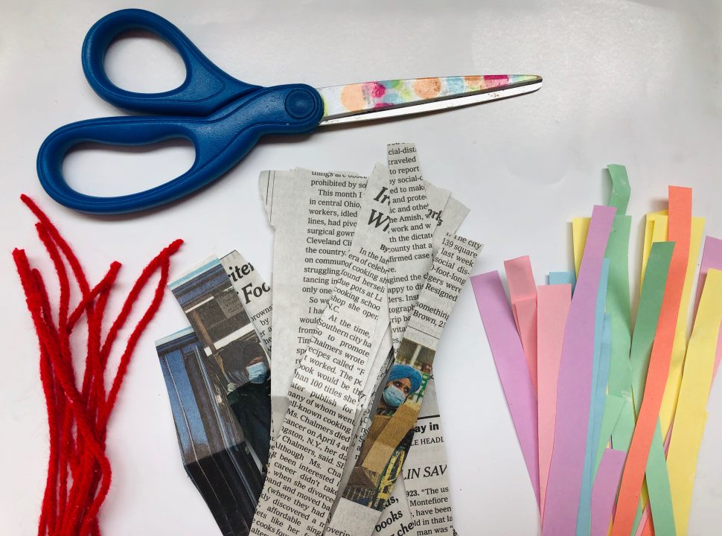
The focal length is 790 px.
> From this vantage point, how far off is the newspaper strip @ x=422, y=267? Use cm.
Estimated at 30.8 cm.
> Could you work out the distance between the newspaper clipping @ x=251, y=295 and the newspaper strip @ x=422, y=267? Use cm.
Around 6.8 cm.
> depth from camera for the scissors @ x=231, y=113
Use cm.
Close to 30.6 cm.
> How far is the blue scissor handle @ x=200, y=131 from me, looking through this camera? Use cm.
That's 30.5 cm.
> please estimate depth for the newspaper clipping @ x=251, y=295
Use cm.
Somewhere near 30.8 cm.
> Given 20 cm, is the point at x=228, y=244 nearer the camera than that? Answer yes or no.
No.
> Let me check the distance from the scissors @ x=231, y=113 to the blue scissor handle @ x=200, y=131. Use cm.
Close to 1.4 cm.
